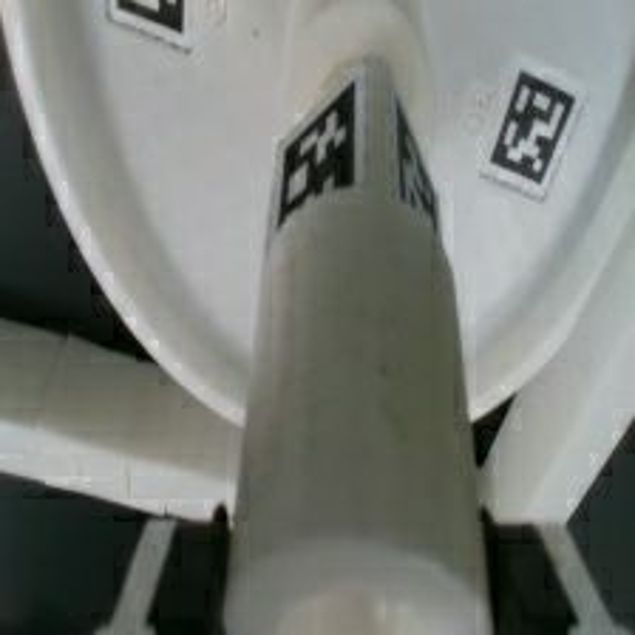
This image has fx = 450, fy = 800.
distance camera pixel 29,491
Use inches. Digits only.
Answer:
9.3
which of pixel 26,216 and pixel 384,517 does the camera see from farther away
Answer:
pixel 26,216
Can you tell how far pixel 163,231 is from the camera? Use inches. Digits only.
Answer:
6.5
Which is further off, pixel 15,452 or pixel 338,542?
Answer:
pixel 15,452
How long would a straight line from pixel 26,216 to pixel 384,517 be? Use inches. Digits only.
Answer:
6.4
